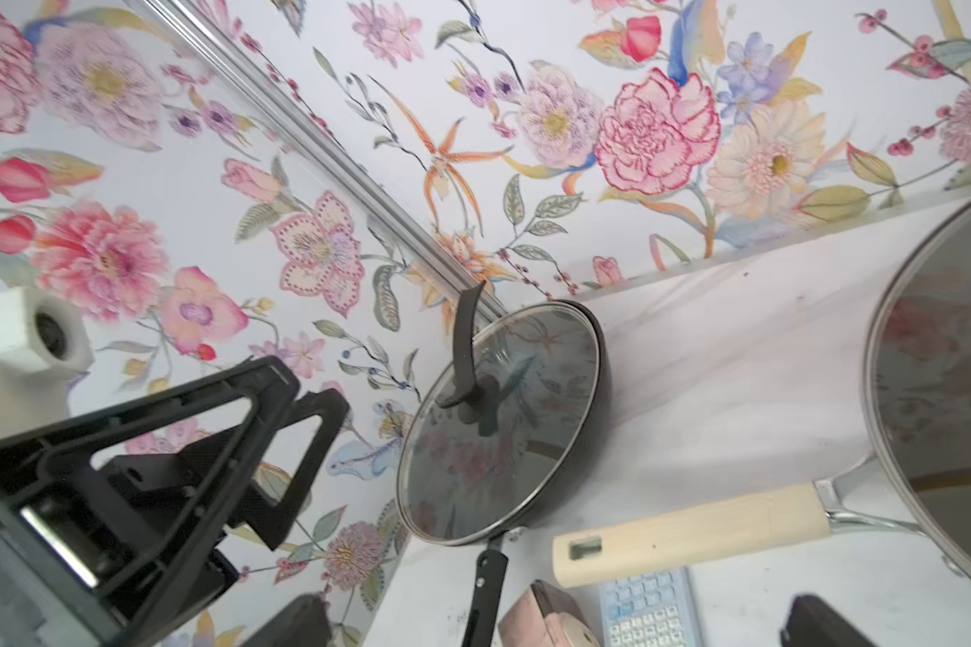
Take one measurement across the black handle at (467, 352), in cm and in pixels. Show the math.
True span ~ 14.3 cm
Endpoints: (458, 403), (481, 281)
Span in pixels = sqrt((481 - 458)**2 + (403 - 281)**2) = 124 px
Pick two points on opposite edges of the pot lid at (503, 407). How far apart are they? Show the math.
True span ~ 30.5 cm
Endpoints: (451, 543), (545, 302)
Span in pixels = sqrt((545 - 451)**2 + (543 - 302)**2) = 259 px
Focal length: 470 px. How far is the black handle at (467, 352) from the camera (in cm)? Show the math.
Depth = focal length * true span / span in pixels = 470 * 14.3 / 124 = 54.2 cm
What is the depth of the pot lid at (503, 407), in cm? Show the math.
Depth = focal length * true span / span in pixels = 470 * 30.5 / 259 = 55.3 cm
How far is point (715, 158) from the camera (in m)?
0.53
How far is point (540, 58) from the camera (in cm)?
51.5
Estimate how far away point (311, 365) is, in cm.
69.6
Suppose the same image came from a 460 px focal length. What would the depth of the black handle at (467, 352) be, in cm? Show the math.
Depth = focal length * true span / span in pixels = 460 * 14.3 / 124 = 53.0 cm
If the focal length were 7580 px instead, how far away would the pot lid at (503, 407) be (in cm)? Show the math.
Depth = focal length * true span / span in pixels = 7580 * 30.5 / 259 = 892.6 cm
